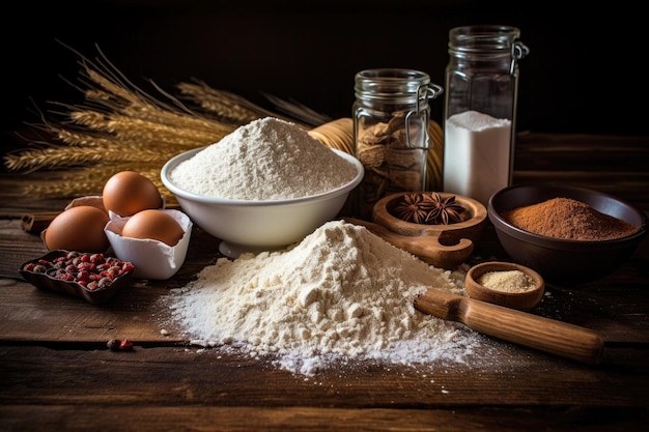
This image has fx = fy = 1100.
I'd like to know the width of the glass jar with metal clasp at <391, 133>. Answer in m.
About 0.078 meters.
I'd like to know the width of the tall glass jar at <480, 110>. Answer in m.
About 0.073 meters.
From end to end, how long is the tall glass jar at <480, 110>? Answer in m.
About 0.179 meters.
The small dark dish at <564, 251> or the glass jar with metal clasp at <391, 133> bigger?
The glass jar with metal clasp.
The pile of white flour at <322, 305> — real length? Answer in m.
About 0.266 meters.
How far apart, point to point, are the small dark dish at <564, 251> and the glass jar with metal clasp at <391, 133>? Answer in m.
About 0.240 meters.
